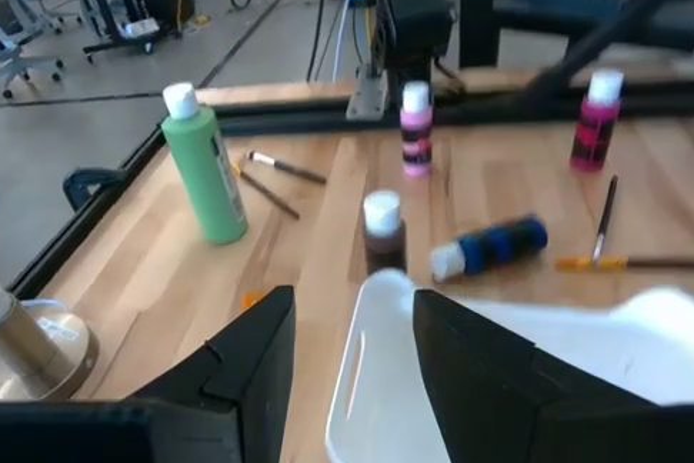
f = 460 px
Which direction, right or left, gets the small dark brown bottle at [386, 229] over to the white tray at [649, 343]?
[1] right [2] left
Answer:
1
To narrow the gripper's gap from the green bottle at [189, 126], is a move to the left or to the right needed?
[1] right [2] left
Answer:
2
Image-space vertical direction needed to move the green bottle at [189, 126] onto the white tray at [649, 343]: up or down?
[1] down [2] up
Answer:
1
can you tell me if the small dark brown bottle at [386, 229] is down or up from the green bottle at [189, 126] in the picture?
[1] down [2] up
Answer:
1
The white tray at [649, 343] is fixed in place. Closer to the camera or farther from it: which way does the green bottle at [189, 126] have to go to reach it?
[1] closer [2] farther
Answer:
1
